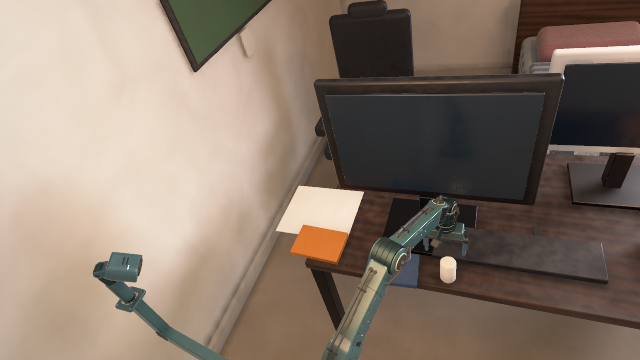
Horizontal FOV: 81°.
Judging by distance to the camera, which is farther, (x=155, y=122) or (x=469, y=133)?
(x=155, y=122)

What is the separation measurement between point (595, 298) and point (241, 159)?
6.044 ft

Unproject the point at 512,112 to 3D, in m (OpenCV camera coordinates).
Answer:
(0.550, -0.193, 1.081)

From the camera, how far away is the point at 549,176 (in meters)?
1.659

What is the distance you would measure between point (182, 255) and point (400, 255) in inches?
54.03

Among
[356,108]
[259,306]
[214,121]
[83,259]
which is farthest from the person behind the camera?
[259,306]

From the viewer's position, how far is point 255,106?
7.983 ft

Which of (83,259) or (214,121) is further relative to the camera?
(214,121)

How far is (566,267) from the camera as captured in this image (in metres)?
1.319

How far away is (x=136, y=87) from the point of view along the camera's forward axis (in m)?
1.592

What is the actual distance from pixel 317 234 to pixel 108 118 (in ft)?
3.172

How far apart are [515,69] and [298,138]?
6.393 ft

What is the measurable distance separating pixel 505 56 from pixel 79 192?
11.598 ft

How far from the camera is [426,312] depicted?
2099 mm

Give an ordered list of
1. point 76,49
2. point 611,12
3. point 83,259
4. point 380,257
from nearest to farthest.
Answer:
point 380,257, point 76,49, point 83,259, point 611,12

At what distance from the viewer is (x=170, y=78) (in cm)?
176.0

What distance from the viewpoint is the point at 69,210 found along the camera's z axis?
1370 mm

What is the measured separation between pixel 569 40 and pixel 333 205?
2.065 meters

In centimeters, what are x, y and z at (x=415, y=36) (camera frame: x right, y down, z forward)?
(91.6, -137.6, 363.0)

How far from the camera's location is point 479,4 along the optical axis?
10.679ft

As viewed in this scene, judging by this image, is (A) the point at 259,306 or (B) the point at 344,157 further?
(A) the point at 259,306

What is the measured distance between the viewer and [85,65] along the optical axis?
1382 millimetres

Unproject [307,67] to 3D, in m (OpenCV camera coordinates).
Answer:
(-0.102, -0.919, 3.092)
